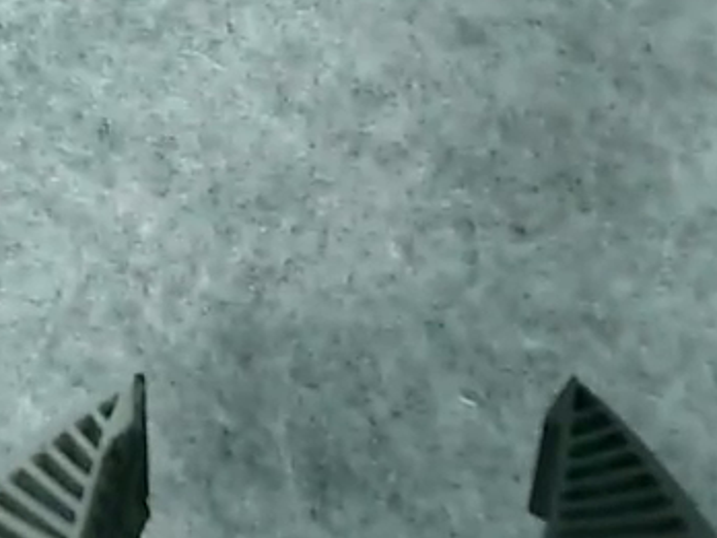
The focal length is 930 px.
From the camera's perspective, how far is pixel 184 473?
14.9 centimetres

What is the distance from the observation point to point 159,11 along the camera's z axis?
0.507 ft

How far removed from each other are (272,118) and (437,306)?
0.139 ft

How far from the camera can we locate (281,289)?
15.5 centimetres

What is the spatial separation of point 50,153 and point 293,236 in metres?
0.043

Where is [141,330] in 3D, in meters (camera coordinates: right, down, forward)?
(-0.036, 0.010, 0.150)

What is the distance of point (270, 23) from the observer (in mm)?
158

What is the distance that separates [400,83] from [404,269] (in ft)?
0.106

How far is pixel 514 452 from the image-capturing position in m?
0.160

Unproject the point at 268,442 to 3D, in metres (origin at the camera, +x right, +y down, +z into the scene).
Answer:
(-0.015, 0.028, 0.152)

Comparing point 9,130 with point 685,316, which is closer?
point 9,130

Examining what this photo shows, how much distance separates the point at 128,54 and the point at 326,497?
0.265ft

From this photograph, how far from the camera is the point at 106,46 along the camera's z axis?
152mm

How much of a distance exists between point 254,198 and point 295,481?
0.047 metres

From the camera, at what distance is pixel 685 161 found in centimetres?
17.1

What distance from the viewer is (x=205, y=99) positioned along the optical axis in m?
0.155

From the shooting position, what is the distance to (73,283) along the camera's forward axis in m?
0.148

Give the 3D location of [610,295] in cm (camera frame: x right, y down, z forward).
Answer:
(4.3, 0.5, 16.6)

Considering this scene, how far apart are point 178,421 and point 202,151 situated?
0.147 ft
